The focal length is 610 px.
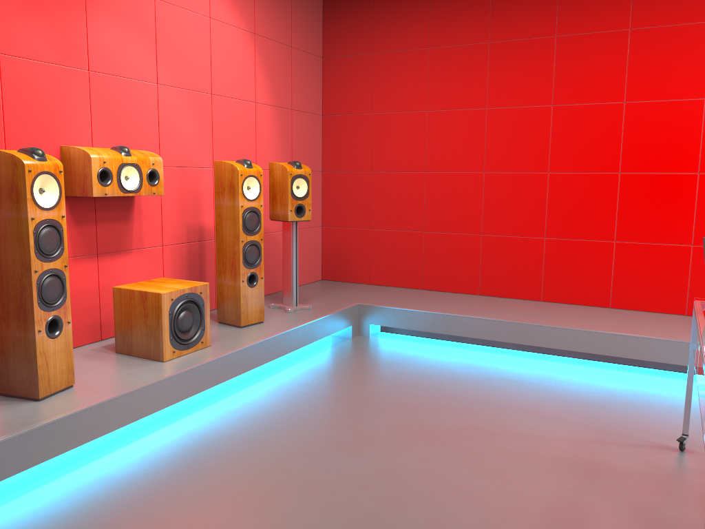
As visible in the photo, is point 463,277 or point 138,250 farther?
point 463,277

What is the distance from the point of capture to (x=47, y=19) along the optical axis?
3.07 metres

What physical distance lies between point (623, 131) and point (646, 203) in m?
0.55

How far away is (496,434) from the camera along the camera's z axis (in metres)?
2.88

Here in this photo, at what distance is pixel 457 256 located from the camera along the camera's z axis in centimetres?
507

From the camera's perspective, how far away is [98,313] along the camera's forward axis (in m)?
3.48

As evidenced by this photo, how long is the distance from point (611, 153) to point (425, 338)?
1909 millimetres

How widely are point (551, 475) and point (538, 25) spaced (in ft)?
11.2

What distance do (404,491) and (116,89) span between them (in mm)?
2669

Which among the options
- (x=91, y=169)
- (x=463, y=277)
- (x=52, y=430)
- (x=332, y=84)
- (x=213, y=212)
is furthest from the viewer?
(x=332, y=84)

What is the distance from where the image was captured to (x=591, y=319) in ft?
13.7

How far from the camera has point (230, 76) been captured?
14.3ft

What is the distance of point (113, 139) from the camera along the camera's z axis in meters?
3.48

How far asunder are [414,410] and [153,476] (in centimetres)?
133

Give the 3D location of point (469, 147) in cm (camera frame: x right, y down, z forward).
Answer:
(94, -94, 491)

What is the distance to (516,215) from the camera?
480cm

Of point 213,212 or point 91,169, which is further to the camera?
point 213,212

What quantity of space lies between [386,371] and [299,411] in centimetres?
83

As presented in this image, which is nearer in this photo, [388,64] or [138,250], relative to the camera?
[138,250]

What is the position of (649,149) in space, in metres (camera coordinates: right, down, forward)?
(2.10, -0.82, 4.32)

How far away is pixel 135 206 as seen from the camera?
3.66 meters

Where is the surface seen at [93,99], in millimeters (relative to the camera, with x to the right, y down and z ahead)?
(-1418, -902, 3341)

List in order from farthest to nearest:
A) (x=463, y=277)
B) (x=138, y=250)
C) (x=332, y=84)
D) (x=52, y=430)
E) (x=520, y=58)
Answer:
(x=332, y=84), (x=463, y=277), (x=520, y=58), (x=138, y=250), (x=52, y=430)
